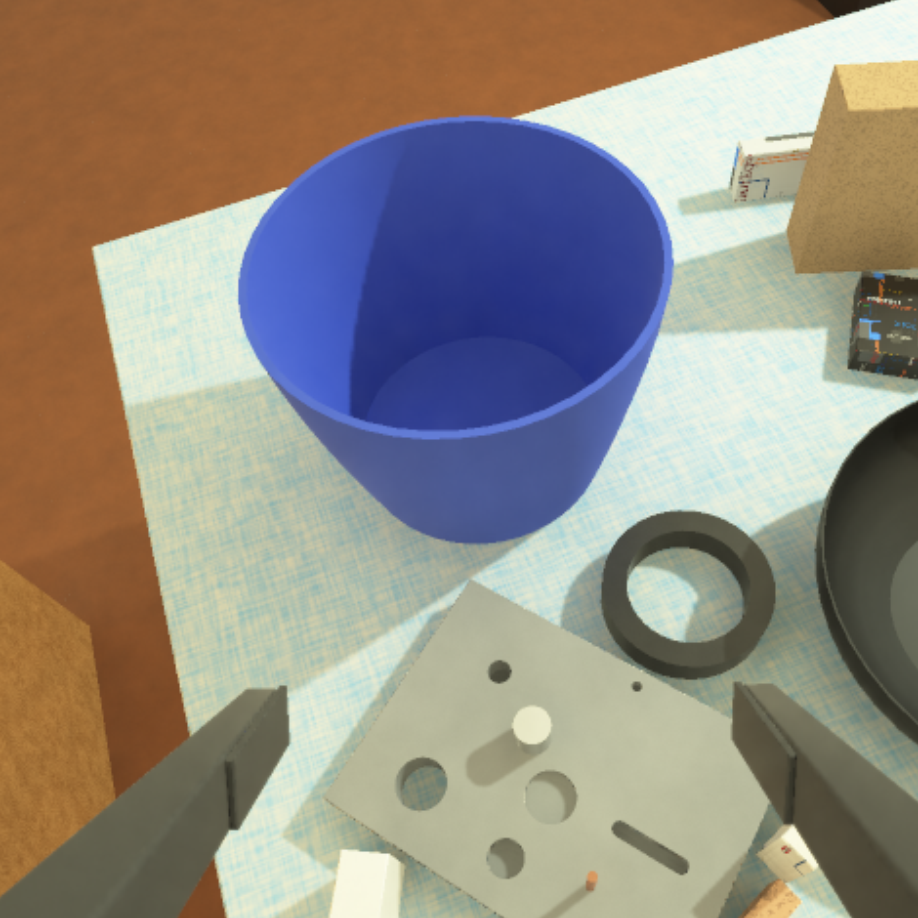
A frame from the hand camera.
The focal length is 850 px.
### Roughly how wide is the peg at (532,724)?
0.8 inches

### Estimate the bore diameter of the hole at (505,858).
0.8 inches

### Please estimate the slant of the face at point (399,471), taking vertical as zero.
8 deg

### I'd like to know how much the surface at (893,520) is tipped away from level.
27 deg

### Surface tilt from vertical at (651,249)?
6 deg

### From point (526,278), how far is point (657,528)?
8.0 inches

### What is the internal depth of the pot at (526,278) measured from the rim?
6.5 inches

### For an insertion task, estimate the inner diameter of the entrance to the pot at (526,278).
9.0 inches

